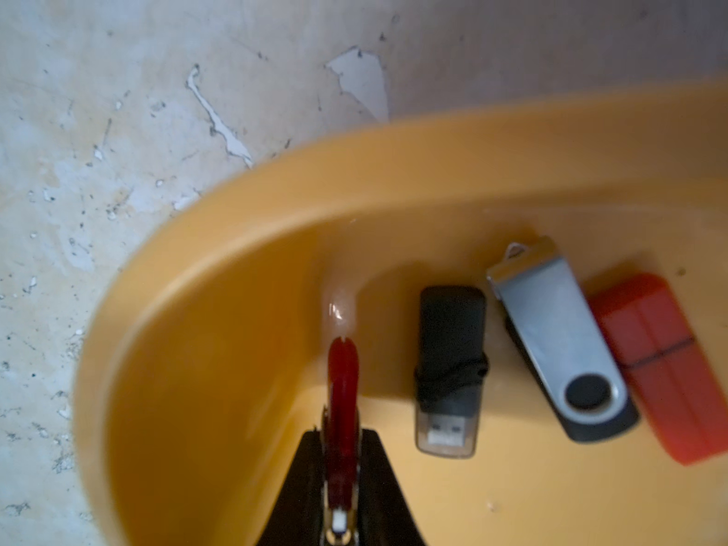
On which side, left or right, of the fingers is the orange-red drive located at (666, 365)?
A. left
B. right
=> B
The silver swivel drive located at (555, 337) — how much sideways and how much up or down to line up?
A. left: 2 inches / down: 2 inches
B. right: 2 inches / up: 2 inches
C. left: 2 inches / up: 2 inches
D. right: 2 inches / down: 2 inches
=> B
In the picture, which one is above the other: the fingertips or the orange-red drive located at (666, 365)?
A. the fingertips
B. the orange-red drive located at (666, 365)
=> B
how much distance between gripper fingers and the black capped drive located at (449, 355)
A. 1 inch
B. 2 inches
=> B
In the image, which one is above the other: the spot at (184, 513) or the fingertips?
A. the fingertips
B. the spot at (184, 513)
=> A
